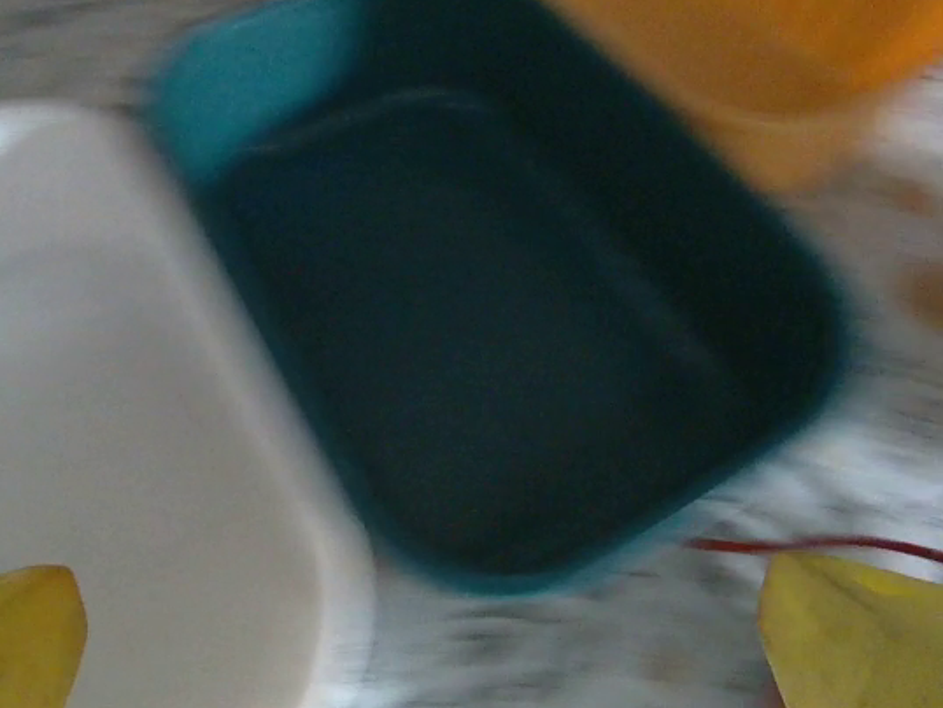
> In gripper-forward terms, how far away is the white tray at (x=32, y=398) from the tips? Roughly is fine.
15 cm from the fingertips.
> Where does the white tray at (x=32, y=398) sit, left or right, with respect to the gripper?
Should be left.
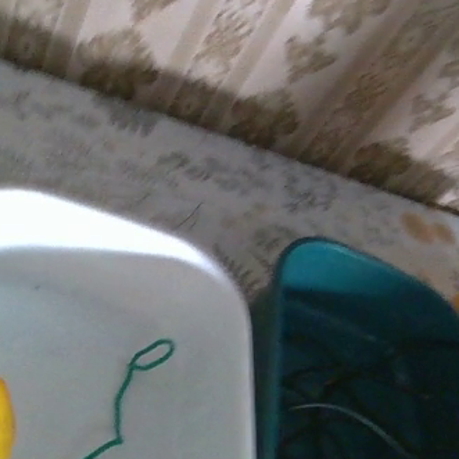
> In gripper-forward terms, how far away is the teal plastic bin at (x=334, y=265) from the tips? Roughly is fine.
24 cm from the fingertips.
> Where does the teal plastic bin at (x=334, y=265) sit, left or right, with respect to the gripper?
Should be right.
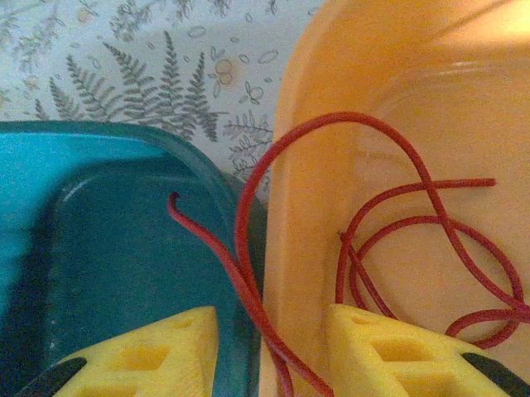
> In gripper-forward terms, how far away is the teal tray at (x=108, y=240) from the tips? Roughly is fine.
9 cm from the fingertips.
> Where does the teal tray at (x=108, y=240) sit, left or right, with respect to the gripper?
Should be left.
